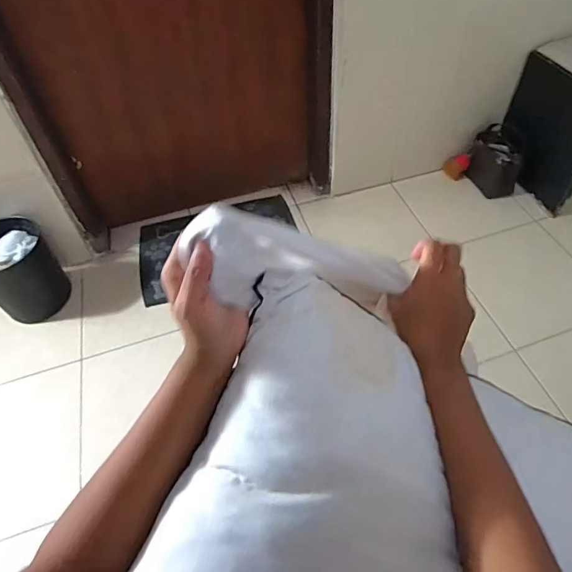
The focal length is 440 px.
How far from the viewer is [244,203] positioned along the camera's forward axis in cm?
165.2

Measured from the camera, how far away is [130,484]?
1.225ft

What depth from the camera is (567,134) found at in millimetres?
1393

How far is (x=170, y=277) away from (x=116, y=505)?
17.6cm

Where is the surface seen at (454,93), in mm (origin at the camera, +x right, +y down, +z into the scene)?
(631, -722, 1526)

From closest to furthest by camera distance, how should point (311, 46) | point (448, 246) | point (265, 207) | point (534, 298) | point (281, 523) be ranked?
point (281, 523) < point (448, 246) < point (311, 46) < point (534, 298) < point (265, 207)

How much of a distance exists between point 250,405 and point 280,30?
1265 millimetres

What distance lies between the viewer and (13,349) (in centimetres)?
150.4

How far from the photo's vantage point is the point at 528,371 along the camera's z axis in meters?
1.297

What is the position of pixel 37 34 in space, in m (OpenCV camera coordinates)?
(-0.651, -0.665, 1.078)

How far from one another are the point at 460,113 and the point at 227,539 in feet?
5.456

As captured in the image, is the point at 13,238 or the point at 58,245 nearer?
the point at 13,238

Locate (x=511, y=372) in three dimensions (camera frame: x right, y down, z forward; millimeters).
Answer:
(633, 225, 1271)

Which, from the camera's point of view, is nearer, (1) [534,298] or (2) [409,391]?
(2) [409,391]

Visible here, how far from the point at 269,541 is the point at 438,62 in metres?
1.546

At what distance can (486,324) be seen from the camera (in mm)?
1363

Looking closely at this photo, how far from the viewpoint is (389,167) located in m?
1.711

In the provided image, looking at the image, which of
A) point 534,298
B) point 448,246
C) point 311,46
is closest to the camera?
point 448,246

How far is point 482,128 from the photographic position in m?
1.618

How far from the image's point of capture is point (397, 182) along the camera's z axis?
1784 mm

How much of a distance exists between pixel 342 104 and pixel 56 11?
2.846ft

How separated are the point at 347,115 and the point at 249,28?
429mm

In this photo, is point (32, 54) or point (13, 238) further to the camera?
point (13, 238)
